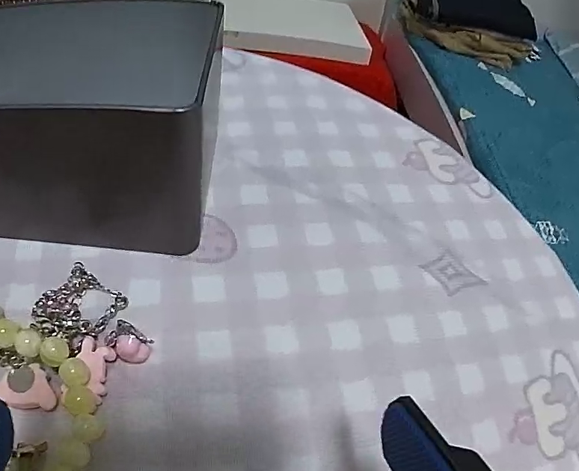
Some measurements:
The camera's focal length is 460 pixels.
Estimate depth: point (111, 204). 155 millimetres
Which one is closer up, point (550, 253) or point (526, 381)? point (526, 381)
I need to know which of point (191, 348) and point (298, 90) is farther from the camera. point (298, 90)
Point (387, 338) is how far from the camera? 170 millimetres
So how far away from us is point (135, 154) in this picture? 138 millimetres
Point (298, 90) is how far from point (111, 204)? 151 millimetres
